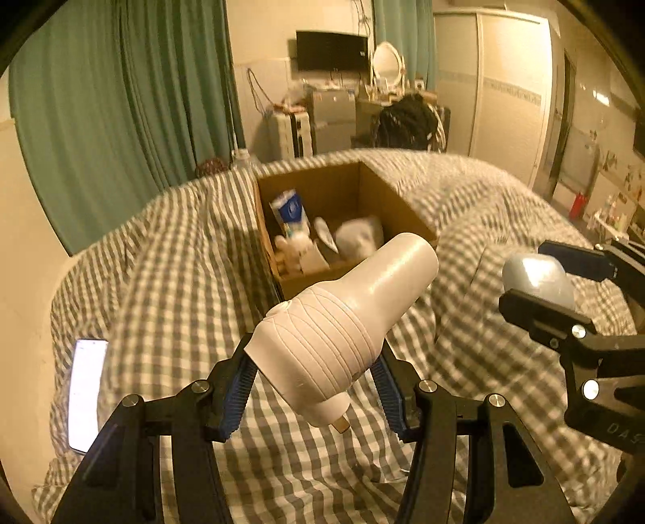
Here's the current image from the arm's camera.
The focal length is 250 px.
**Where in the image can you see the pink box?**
no pink box in this image

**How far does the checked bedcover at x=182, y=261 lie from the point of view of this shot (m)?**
0.294

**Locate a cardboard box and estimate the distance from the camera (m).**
x=407, y=209, 0.299 meters

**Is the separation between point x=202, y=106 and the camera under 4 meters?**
yes

